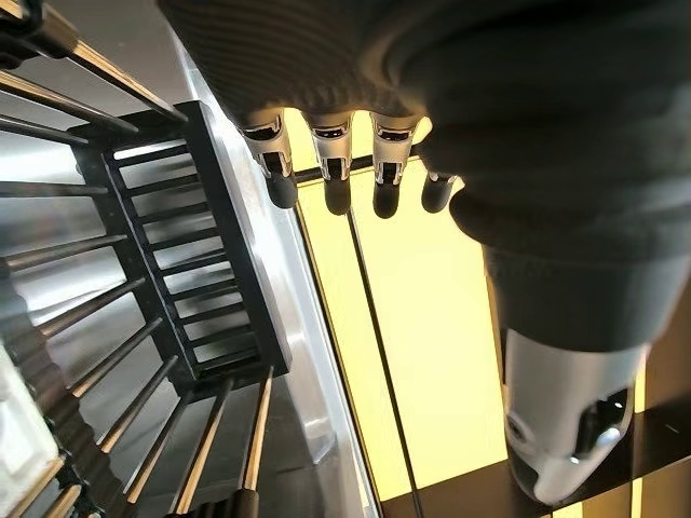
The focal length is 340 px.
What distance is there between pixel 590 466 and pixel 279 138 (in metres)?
0.12

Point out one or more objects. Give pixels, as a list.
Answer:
- yellow-lit window [432, 356]

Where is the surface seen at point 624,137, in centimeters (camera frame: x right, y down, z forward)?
(3.3, -1.7, 4.1)

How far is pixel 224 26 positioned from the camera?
6.1cm

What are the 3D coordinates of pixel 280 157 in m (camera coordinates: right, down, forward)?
(-0.029, -0.047, 0.132)

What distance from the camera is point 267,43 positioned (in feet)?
0.21

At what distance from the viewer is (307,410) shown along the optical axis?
0.959 ft

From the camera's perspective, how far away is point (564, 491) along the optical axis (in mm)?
67

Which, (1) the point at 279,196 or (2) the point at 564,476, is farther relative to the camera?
(1) the point at 279,196

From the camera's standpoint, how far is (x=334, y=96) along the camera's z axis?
78mm

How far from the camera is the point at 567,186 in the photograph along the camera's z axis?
46mm

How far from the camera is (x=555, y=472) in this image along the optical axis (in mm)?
63

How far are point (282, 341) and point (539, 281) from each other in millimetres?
222

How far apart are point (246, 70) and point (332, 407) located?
286 mm

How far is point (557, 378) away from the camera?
0.05 m

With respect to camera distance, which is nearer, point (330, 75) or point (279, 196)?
point (330, 75)

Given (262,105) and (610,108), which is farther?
(262,105)
